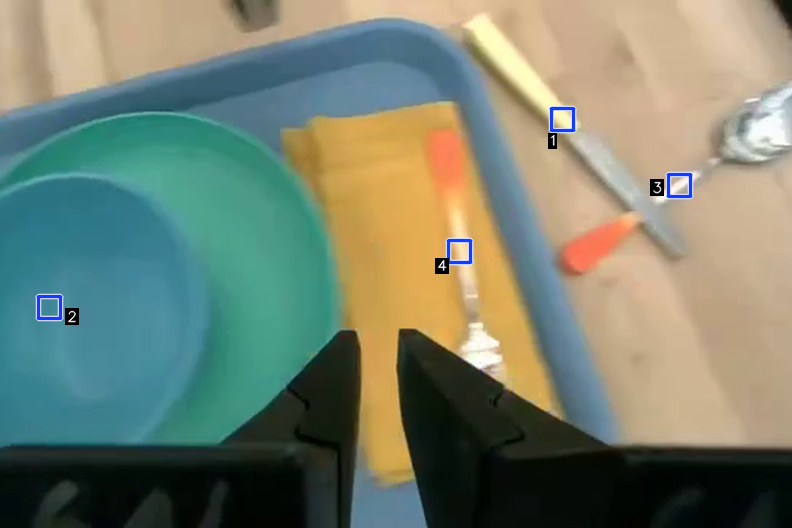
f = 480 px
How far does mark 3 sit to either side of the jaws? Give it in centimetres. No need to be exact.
Right 22 centimetres.
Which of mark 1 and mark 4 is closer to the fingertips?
Mark 4.
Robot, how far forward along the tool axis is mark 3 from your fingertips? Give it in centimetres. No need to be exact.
22 centimetres.
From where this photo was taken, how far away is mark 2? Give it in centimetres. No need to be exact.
28 centimetres.
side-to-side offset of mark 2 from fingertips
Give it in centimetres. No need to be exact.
Left 18 centimetres.
